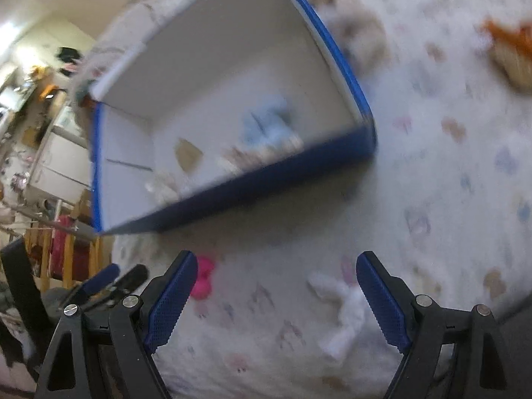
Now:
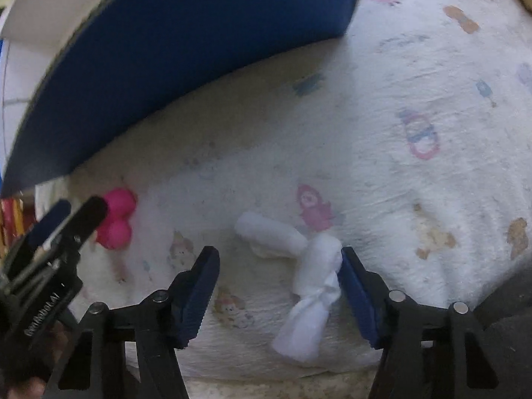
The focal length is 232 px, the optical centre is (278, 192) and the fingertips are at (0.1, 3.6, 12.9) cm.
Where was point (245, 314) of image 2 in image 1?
[301, 340]
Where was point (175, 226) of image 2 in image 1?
[258, 281]
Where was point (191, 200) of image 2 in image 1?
[271, 264]
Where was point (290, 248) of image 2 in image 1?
[339, 292]
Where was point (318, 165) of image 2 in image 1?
[354, 245]
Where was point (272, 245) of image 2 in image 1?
[329, 290]
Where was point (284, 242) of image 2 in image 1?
[336, 288]
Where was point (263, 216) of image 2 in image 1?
[320, 275]
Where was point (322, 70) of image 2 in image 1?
[359, 184]
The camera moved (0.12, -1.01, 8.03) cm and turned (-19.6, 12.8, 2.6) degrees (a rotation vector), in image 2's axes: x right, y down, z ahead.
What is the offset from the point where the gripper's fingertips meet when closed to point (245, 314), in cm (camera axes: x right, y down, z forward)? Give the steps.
In image 1: (301, 340)
Lens distortion: too large to triangulate
Depth by eye ≈ 12.5 cm
Right of the camera ≈ -2.0 cm
Down from the camera ≈ 7.3 cm
Offset = (right, down, depth) - fingertips = (-2.0, 7.3, 12.5) - (0.1, 3.6, 12.9) = (-2.1, 3.7, -0.4) cm
Would closing now pinch that exact spot? no
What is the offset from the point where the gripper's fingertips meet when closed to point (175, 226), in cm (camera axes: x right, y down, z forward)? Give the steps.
In image 1: (258, 281)
Lens distortion: too large to triangulate
Depth by eye ≈ 13.9 cm
Right of the camera ≈ -6.7 cm
Down from the camera ≈ 2.2 cm
Offset = (right, down, depth) - fingertips = (-6.7, 2.2, 13.9) - (0.1, 3.6, 12.9) = (-6.8, -1.4, 1.0) cm
Would closing now pinch that exact spot? no
